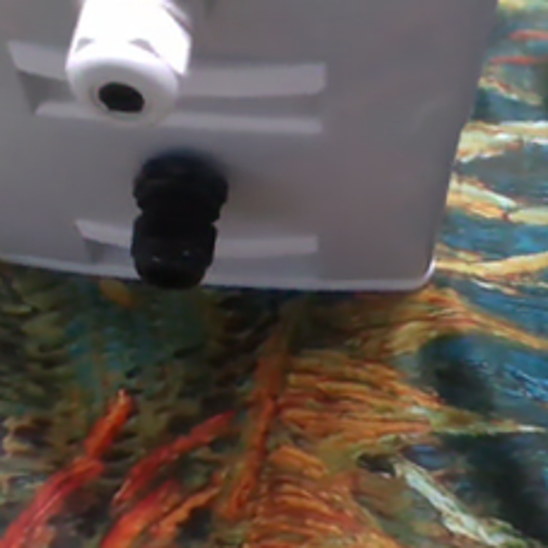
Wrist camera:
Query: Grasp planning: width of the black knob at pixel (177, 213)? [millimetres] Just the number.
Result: 24
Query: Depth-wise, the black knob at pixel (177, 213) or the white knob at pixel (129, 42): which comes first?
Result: white knob
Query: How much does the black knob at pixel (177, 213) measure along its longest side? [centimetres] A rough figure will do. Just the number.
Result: 4
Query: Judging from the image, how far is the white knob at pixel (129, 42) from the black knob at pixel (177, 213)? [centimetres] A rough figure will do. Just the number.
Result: 9
